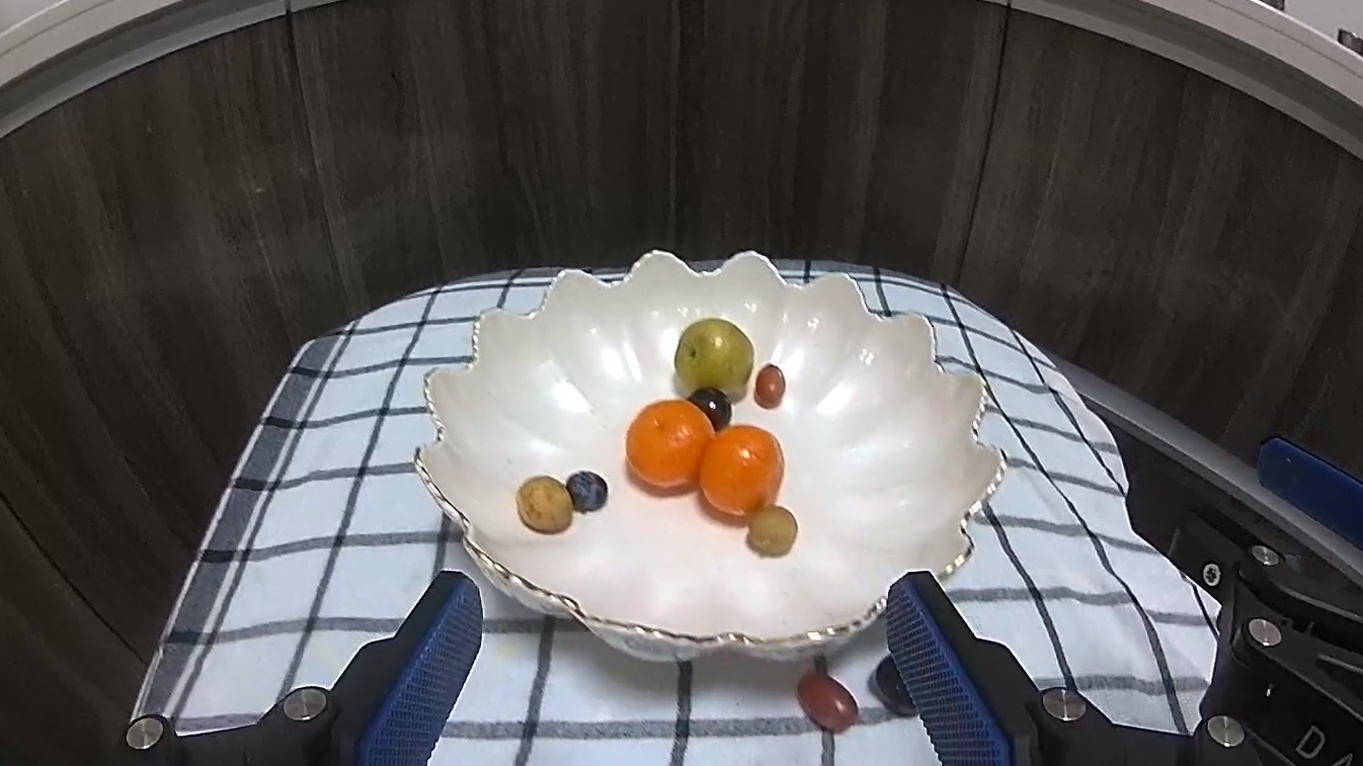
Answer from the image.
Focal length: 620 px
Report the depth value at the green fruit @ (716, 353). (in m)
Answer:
Around 0.358m.
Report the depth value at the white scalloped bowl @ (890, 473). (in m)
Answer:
Around 0.327m.
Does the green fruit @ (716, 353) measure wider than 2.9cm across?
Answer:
Yes
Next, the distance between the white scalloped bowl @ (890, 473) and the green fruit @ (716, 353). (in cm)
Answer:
Somewhere around 12.0cm.
